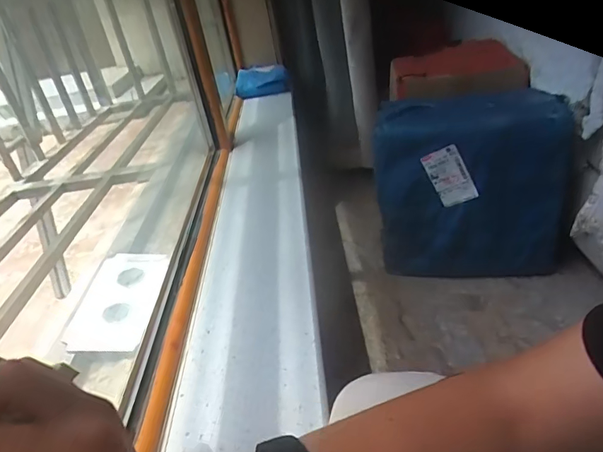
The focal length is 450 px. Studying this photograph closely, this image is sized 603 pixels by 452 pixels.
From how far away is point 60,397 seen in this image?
214 mm

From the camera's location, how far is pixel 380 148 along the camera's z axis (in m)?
1.06

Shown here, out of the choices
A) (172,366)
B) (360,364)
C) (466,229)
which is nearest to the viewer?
(172,366)

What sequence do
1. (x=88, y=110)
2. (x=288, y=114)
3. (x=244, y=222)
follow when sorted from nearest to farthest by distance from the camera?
1. (x=244, y=222)
2. (x=288, y=114)
3. (x=88, y=110)

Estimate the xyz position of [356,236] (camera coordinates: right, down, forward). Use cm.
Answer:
(15.7, 3.1, 127.8)

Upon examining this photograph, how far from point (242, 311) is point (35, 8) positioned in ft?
3.45

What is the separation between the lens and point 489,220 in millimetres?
959

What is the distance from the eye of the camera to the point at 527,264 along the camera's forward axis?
100.7 cm

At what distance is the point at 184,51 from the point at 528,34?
71.8cm

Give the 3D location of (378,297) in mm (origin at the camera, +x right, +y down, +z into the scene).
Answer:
(180, 167, 1043)

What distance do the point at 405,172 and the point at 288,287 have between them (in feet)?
1.74

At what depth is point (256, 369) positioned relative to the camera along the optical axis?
0.48 metres

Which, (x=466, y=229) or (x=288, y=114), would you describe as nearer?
(x=466, y=229)

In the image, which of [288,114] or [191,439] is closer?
[191,439]

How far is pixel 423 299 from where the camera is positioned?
1.01 m

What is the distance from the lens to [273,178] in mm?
852

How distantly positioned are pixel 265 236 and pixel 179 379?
0.27 meters

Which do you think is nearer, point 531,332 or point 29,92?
point 531,332

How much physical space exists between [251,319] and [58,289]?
58.20 inches

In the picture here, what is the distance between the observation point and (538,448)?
26.7 centimetres

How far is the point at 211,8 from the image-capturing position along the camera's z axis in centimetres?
146.0

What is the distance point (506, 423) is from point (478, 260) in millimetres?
811

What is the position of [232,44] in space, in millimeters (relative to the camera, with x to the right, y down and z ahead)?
(-229, -608, 1495)
